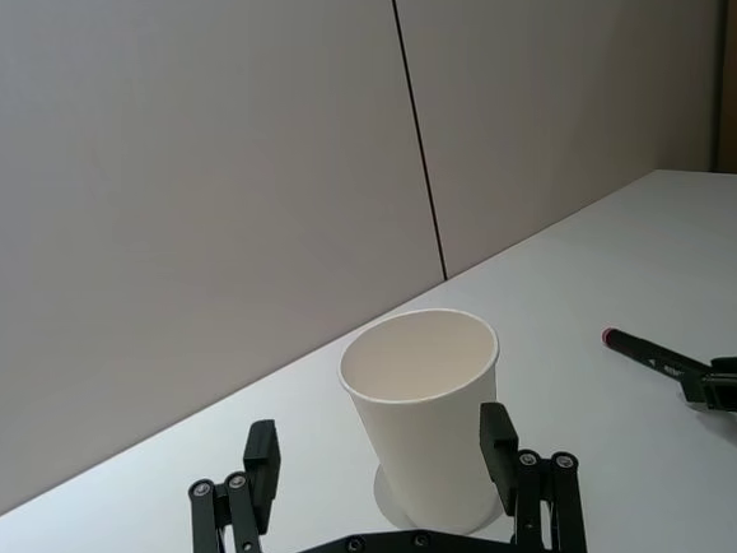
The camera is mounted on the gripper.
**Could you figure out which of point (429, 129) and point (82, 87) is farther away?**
Point (429, 129) is the farther one.

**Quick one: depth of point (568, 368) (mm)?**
Maybe 410 millimeters.

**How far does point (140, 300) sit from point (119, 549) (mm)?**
Straight line: 182 millimeters.

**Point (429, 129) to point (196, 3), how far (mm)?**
256 millimeters

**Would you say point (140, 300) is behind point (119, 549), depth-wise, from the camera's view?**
Yes.

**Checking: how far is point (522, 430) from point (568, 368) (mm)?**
Straight line: 79 millimeters.

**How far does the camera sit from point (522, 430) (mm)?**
Roughly 362 millimeters from the viewpoint.

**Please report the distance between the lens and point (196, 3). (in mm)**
About 380 millimeters from the camera.

